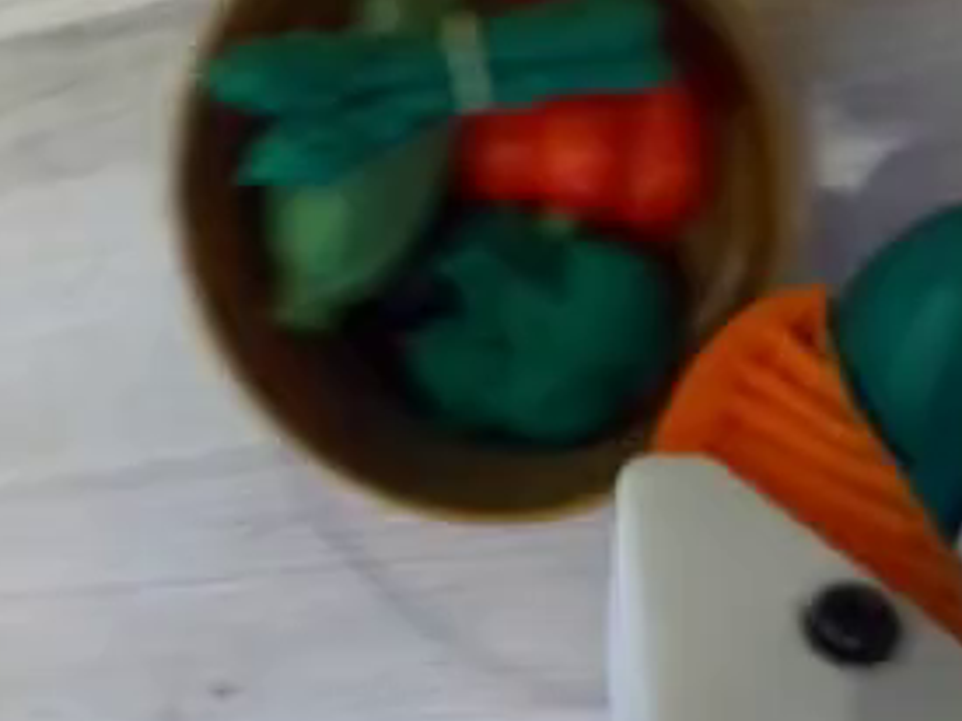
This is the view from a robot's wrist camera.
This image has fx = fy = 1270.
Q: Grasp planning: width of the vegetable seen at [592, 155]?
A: 0.028 meters.
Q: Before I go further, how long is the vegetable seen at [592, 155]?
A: 0.059 meters.
